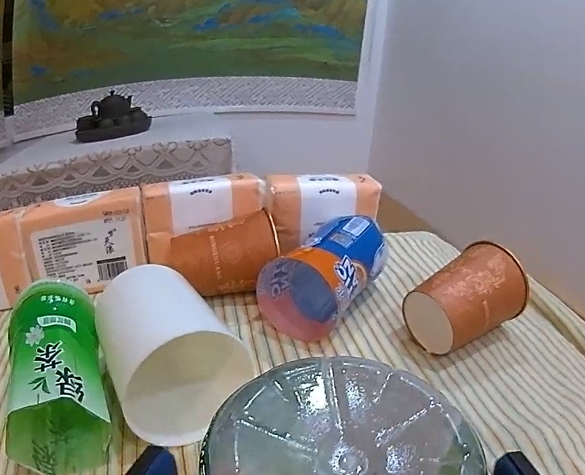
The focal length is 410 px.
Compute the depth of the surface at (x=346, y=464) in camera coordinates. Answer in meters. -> 0.093
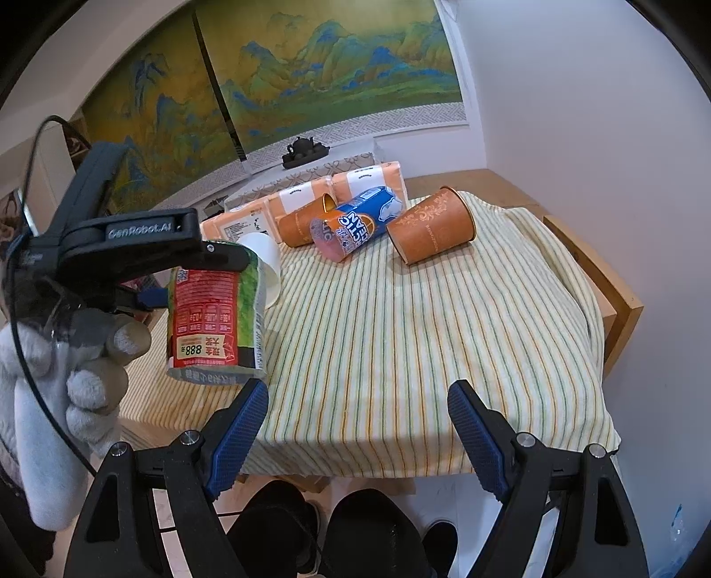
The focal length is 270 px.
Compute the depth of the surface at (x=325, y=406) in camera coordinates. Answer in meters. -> 0.201
